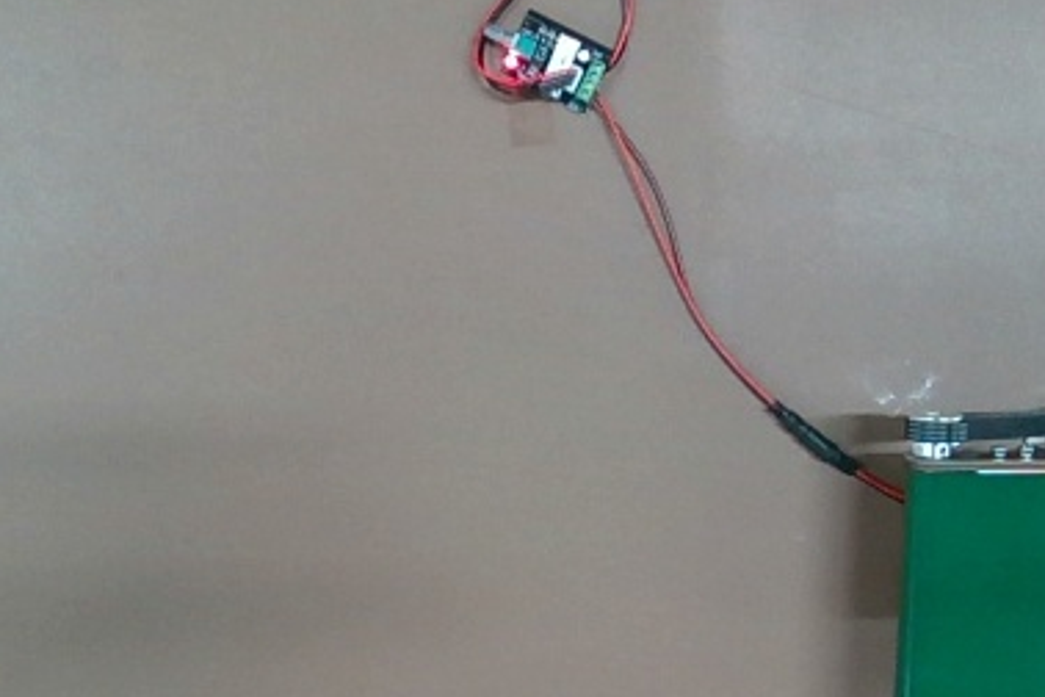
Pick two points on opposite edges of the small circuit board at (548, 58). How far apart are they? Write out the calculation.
True size ≈ 5.9 cm
Opposite edges: (496, 34), (598, 82)
Size in pixels = √((598 - 496)² + (82 - 34)²) = 113 px
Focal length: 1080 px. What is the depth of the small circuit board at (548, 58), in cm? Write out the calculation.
Distance = focal length × true size / size in pixels = 1080 × 5.9 / 113 = 56.4 cm
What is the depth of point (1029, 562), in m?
0.536
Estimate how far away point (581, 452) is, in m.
0.597
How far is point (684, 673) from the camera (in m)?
0.620
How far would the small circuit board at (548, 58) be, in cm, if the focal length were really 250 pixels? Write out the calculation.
Distance = focal length × true size / size in pixels = 250 × 5.9 / 113 = 13.1 cm
